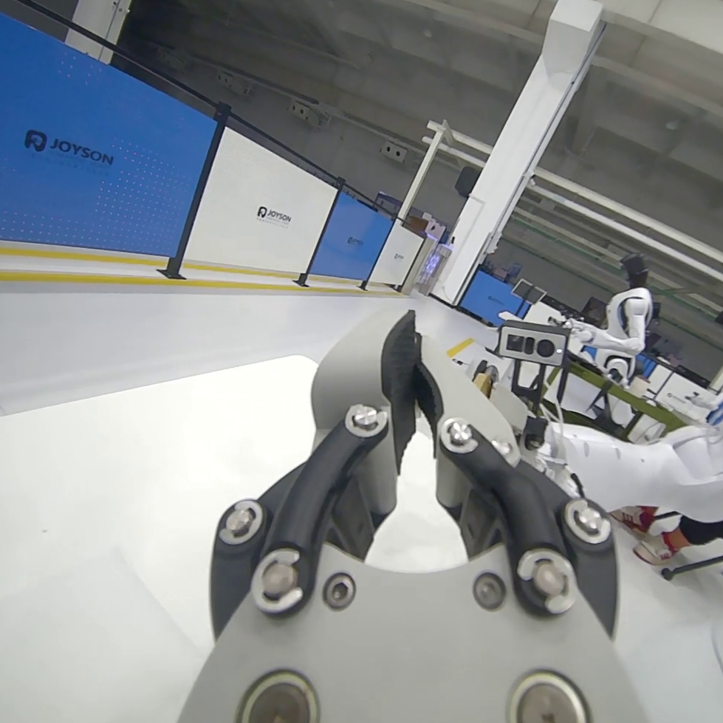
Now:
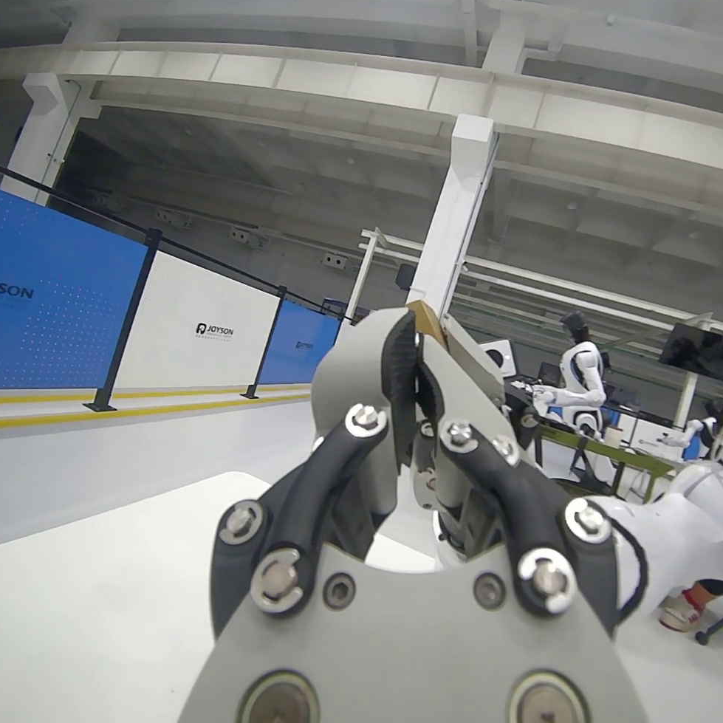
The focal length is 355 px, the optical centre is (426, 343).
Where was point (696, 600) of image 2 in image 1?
[672, 542]
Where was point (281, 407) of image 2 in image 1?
[329, 298]
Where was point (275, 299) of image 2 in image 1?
[332, 190]
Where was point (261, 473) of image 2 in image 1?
[306, 355]
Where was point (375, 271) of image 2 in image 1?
[435, 170]
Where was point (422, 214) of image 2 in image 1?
[498, 109]
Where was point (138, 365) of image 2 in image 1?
[205, 239]
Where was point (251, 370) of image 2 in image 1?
[304, 259]
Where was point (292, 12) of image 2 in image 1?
out of view
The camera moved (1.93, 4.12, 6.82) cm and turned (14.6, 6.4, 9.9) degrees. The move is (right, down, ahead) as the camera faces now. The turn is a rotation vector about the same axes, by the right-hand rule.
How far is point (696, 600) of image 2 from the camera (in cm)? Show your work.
Same point in image 1: (672, 542)
Lens distortion: too large to triangulate
Depth by eye ≈ 176.9 cm
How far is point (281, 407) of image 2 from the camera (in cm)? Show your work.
Same point in image 1: (329, 298)
Lens distortion: small
Without the rotation = (329, 298) rotated by (-14.6, -6.4, -9.9) degrees = (285, 410)
Disparity in x = 285 − 281 = 4 px, too small to triangulate
Depth by eye ≈ 346.0 cm
